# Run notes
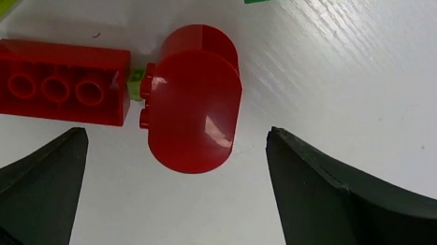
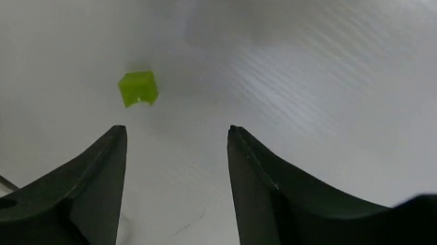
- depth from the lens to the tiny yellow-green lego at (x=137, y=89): 20.0 cm.
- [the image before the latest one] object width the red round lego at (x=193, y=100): 4.3 cm.
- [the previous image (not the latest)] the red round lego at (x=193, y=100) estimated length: 6.9 cm.
